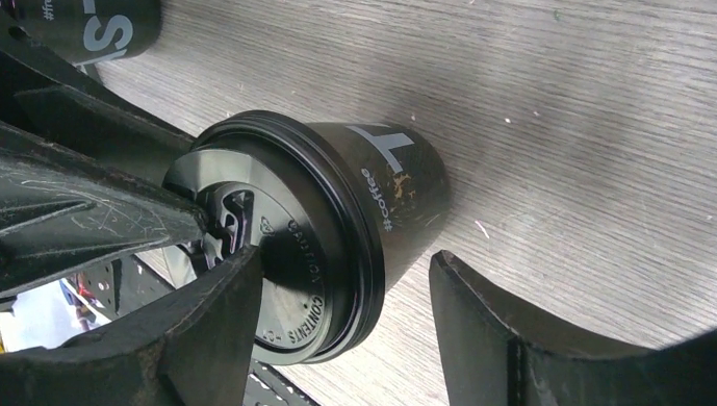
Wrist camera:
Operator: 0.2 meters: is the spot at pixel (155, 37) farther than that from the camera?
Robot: yes
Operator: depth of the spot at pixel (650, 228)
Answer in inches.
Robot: roughly 6.6 inches
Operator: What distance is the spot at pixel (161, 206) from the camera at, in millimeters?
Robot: roughly 144 millimeters
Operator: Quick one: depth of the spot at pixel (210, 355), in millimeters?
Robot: roughly 94 millimeters
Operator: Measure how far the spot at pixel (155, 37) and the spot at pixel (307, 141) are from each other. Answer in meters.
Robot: roughly 0.236 meters
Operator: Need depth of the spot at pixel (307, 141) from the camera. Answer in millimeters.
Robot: roughly 132 millimeters
